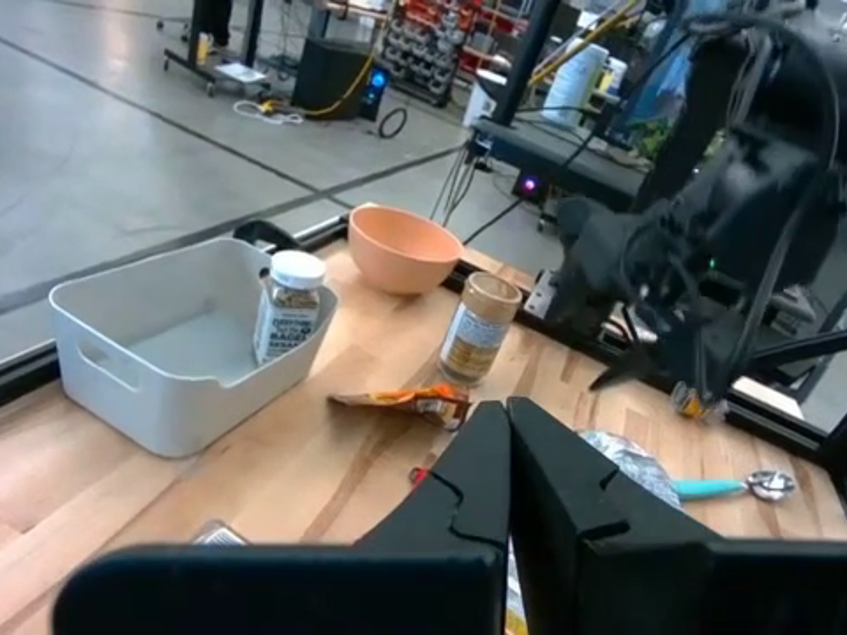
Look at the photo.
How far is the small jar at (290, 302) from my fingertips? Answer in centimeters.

The gap is 40.2 cm.

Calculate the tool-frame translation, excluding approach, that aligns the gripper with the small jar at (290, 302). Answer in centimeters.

It's 14.6 cm left and 9.3 cm down.

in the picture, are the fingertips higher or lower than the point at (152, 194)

The fingertips are lower in the picture.

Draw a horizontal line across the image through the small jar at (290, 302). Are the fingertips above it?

No.

